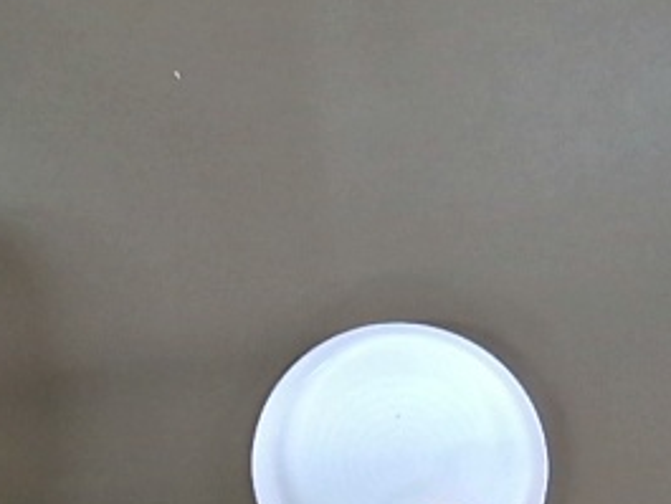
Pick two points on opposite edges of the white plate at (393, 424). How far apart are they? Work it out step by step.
True span ≈ 18.1 cm
Edges: (254, 467), (545, 467)
Span in pixels = 545 − 254 = 291 px
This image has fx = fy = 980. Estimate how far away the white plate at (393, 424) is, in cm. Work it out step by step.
Distance = focal length × true span / span in pixels = 980 × 18.1 / 291 = 61.0 cm
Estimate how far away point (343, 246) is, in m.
0.61
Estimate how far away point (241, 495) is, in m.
0.63
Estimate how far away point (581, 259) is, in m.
0.60
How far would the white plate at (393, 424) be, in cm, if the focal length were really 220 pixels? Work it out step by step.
Distance = focal length × true span / span in pixels = 220 × 18.1 / 291 = 13.7 cm
